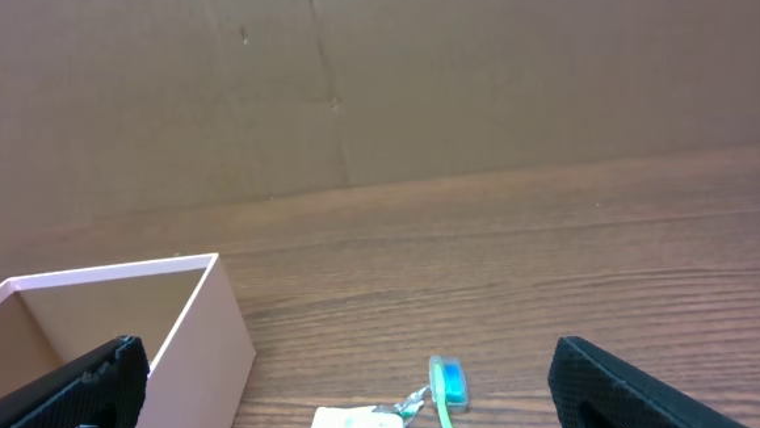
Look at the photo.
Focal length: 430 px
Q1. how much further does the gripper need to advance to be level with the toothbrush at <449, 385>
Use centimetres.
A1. 13.9 cm

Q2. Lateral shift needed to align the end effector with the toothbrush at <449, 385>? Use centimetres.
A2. right by 7.1 cm

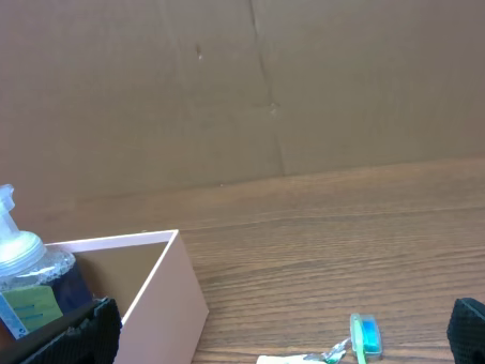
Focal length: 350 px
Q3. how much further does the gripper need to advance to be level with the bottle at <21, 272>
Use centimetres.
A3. 16.4 cm

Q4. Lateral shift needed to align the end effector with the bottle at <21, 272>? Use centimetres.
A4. left by 22.0 cm

